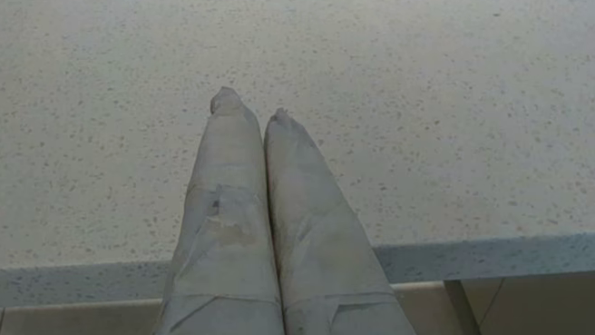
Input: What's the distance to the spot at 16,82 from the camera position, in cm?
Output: I'd estimate 43.4 centimeters.
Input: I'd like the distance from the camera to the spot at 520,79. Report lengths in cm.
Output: 47.5 centimeters.
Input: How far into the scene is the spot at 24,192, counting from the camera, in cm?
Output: 35.5 centimeters, roughly.
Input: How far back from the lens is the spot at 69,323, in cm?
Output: It's roughly 121.0 centimeters from the lens.
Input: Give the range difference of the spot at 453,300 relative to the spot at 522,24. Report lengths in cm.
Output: Around 82.3 centimeters deeper.
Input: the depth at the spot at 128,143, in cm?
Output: Approximately 39.3 centimeters.
